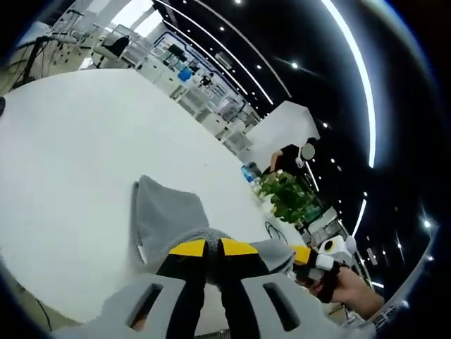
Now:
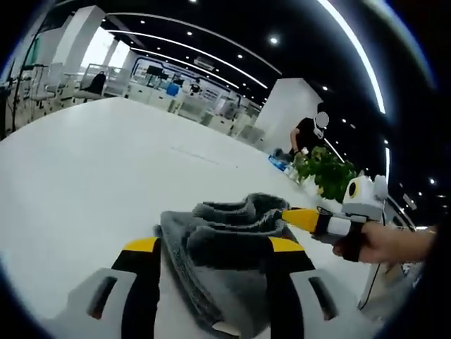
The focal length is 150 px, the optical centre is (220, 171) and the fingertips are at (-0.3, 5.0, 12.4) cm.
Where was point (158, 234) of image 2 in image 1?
[134, 190]
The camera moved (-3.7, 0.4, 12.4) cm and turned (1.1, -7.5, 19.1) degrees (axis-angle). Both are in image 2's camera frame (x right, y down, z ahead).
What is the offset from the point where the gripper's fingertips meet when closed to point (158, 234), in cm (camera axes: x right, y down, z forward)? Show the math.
In image 1: (134, 190)
Lens distortion: too large to triangulate
Estimated depth ≈ 16.0 cm
Right of the camera ≈ -7.4 cm
Down from the camera ≈ 7.7 cm
Offset = (right, down, depth) - fingertips = (-7.4, 7.7, 16.0) - (-0.3, 5.0, 12.4) = (-7.1, 2.7, 3.6) cm
Between the fingers? no
